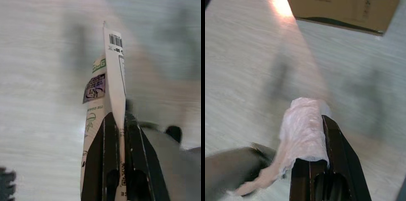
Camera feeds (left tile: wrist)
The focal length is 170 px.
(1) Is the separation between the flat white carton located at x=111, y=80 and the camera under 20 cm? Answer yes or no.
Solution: yes
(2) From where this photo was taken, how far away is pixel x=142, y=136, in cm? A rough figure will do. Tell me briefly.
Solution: Pixel x=142, y=136 sits 8 cm from the camera.
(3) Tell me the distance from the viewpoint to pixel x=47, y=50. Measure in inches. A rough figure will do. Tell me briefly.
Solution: The estimated depth of pixel x=47, y=50 from the camera is 23 in.
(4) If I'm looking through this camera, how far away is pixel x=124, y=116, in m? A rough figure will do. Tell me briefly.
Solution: The camera is separated from pixel x=124, y=116 by 0.10 m.
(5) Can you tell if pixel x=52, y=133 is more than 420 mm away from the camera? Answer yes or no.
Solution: yes
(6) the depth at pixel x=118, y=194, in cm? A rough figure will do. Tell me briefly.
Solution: The distance from the camera to pixel x=118, y=194 is 7 cm.
